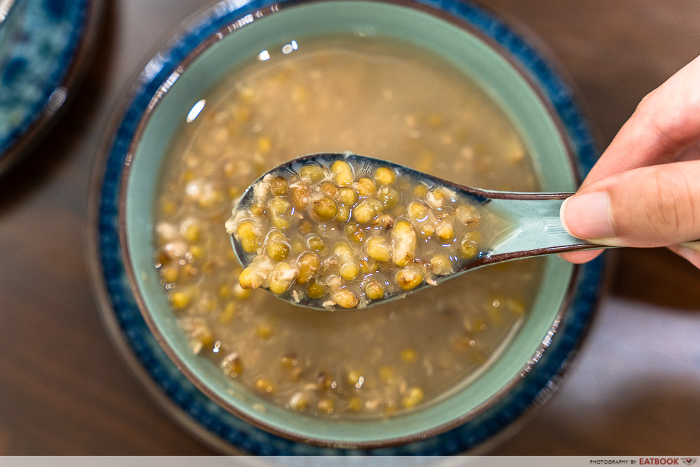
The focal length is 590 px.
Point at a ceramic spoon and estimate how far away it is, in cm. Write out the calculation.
Pixel: (505, 206)
Edge pixels: (236, 208), (600, 248)
Size in the image = √((600 − 236)² + (248 − 208)²) = 366 px
Physical size ≈ 10.4 cm
Distance from the camera = focal length × physical size ÷ size in the image = 590 × 10.4 ÷ 366 = 16.8 cm
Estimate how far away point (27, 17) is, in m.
0.185
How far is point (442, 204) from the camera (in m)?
0.169
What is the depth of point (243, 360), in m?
0.186
